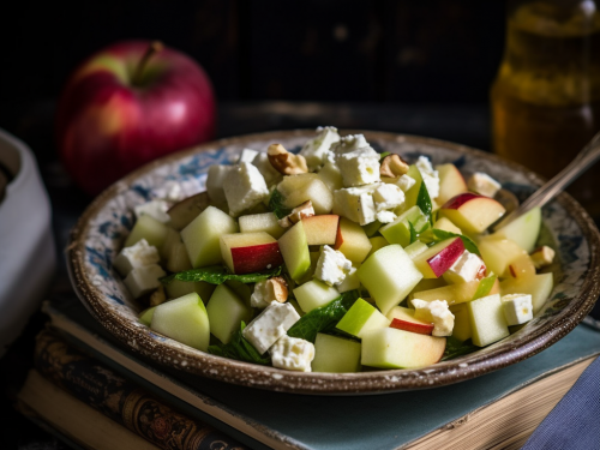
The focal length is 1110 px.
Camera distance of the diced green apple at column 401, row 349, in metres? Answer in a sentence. In camera coordinates, the diced green apple at column 401, row 349 has a depth of 0.412 metres.
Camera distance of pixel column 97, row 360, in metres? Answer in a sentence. In camera coordinates, pixel column 97, row 360 has a depth of 0.464 metres.
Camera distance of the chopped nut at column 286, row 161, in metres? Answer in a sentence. In camera coordinates, the chopped nut at column 286, row 161 has a depth of 0.469 metres.
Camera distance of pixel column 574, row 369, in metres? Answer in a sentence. In camera coordinates, pixel column 574, row 369 has a depth of 0.447 metres.
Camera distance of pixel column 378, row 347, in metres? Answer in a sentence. In camera coordinates, pixel column 378, row 347 has a depth of 0.411 metres.
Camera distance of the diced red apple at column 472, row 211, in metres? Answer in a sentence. In camera coordinates, the diced red apple at column 472, row 211 has a depth of 0.474 metres.
